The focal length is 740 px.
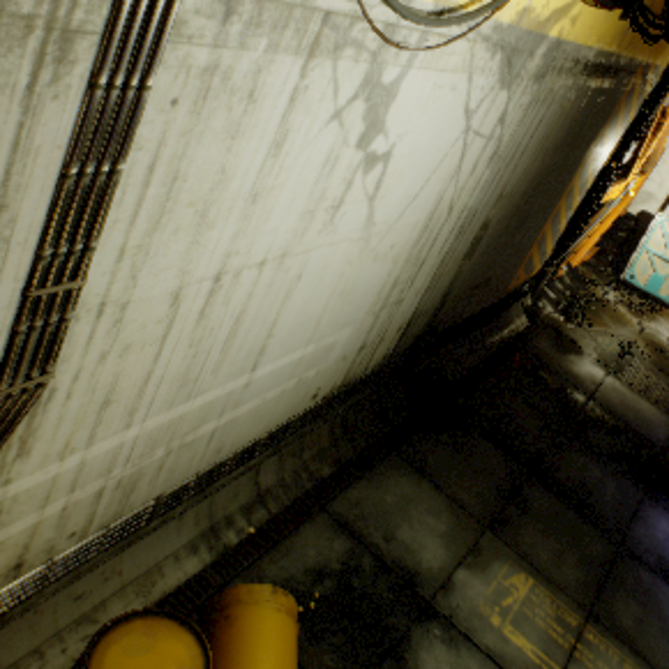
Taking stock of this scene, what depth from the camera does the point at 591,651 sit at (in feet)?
27.0

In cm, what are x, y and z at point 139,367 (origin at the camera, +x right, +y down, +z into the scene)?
(-117, 17, 512)

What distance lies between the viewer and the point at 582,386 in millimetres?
12838

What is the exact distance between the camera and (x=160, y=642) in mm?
5480

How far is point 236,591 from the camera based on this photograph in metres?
6.49

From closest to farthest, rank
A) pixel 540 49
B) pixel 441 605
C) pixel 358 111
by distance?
pixel 358 111
pixel 540 49
pixel 441 605

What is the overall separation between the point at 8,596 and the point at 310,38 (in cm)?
422

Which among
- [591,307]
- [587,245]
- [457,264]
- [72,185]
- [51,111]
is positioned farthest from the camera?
[587,245]

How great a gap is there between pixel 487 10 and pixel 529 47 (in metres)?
1.57

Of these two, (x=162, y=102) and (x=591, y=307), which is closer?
(x=162, y=102)

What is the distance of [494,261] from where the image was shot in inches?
414

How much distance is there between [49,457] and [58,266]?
1.62 metres

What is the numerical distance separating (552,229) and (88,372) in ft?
30.7

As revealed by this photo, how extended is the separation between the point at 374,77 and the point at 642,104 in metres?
8.80

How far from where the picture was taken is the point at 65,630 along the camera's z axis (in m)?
6.54

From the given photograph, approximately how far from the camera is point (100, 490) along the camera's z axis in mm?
5830

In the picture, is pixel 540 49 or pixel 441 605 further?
pixel 441 605

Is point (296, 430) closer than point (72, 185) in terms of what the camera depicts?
No

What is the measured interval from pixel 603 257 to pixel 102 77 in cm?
1714

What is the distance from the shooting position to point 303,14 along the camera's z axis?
3.92 m

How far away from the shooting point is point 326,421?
8.98 m

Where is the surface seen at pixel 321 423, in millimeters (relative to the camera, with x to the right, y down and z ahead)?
(-62, 960, 8907)

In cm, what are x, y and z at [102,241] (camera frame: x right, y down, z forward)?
(-113, -51, 403)
